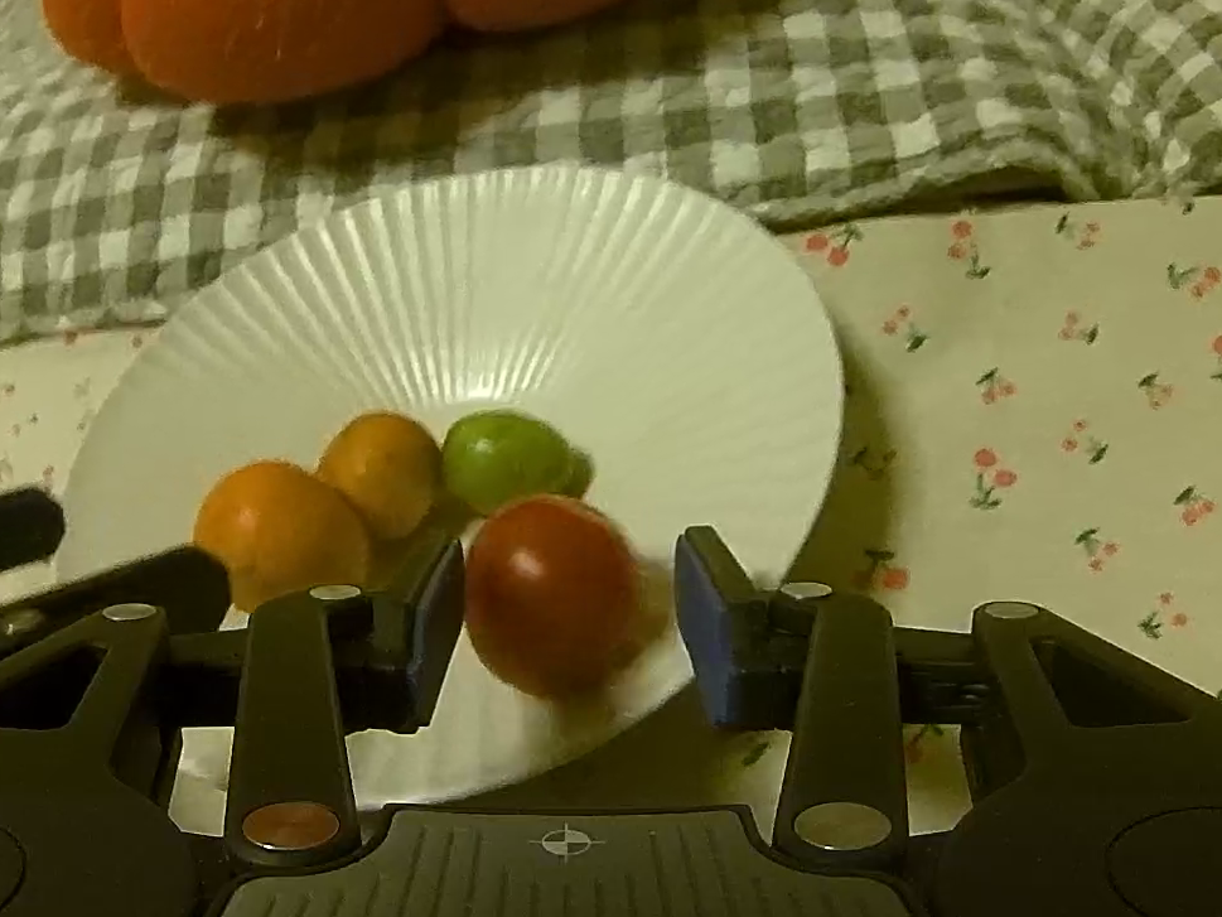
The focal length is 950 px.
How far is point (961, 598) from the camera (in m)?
0.204
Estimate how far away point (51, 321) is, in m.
0.361
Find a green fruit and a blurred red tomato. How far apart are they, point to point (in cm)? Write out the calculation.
Green fruit: at (508, 459), depth ≈ 23.6 cm
Blurred red tomato: at (556, 595), depth ≈ 14.0 cm
Offset in the image plane ≈ 1.5 cm
Depth offset = 23.6 - 14.0 = 9.6 cm
Distance = √(offset in the image plane² + depth offset²) = √(1.5² + 9.6²) = 9.7 cm
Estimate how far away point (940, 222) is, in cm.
27.7
